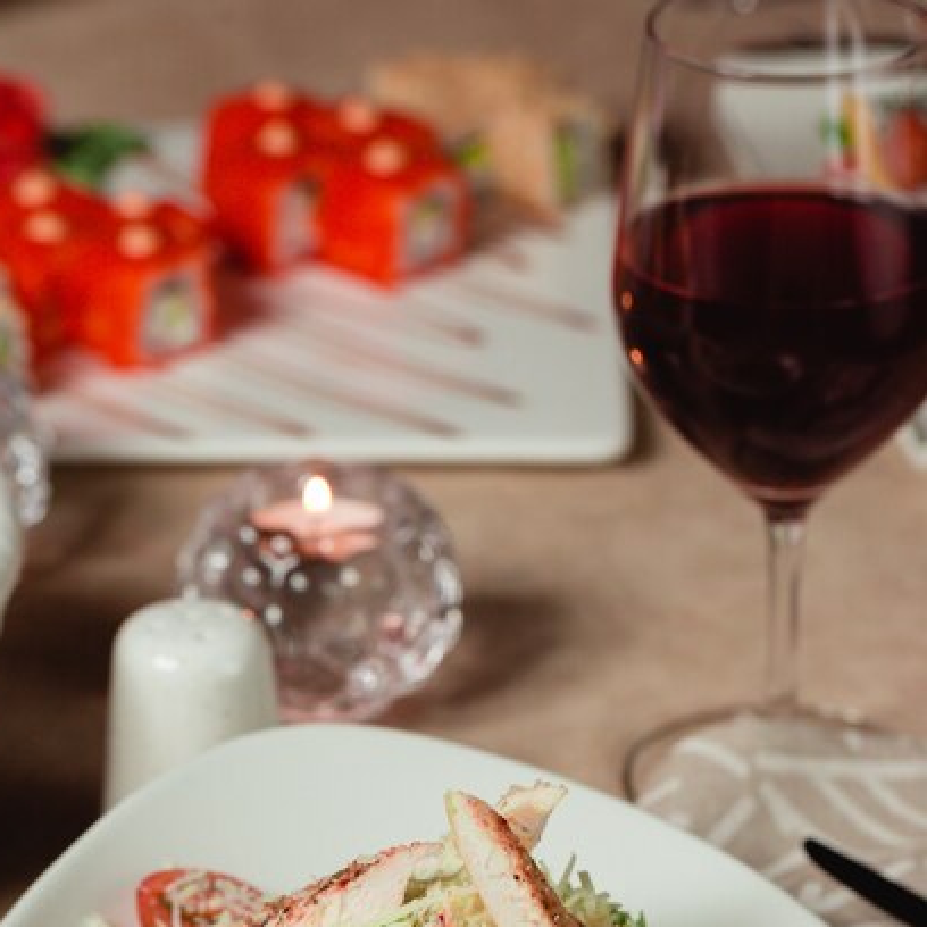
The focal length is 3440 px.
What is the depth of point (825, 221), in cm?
87.3
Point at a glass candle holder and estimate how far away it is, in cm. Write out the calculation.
Pixel: (332, 582)
Opposite edges: (228, 489), (435, 669)
Size in pixels = sqrt((435 - 228)^2 + (669 - 489)^2) = 274 px
Actual size ≈ 7.9 cm
Distance from the camera = focal length * actual size / size in pixels = 3440 * 7.9 / 274 = 99.2 cm
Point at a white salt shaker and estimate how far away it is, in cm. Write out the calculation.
Pixel: (182, 687)
Opposite edges: (105, 805), (248, 614)
Size in pixels = sqrt((248 - 105)^2 + (805 - 614)^2) = 239 px
Actual size ≈ 6.2 cm
Distance from the camera = focal length * actual size / size in pixels = 3440 * 6.2 / 239 = 89.2 cm
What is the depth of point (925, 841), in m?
0.90
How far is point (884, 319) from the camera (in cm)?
85.7
